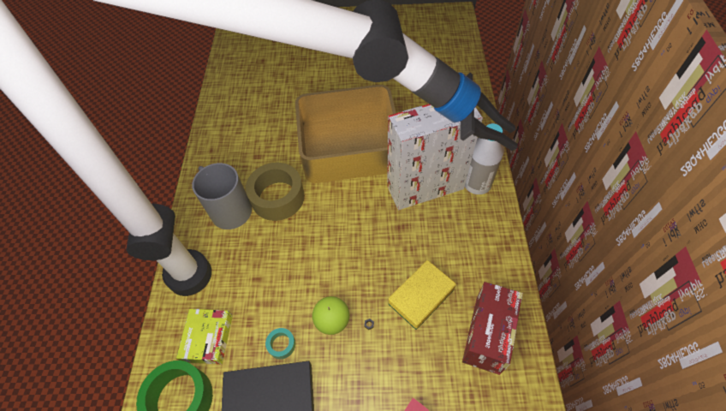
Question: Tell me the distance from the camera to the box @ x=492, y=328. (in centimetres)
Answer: 71.4 cm

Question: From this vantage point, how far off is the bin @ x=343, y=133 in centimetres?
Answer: 103.4 cm

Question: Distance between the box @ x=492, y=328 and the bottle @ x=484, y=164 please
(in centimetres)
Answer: 30.2 cm

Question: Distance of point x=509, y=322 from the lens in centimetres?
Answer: 71.8 cm

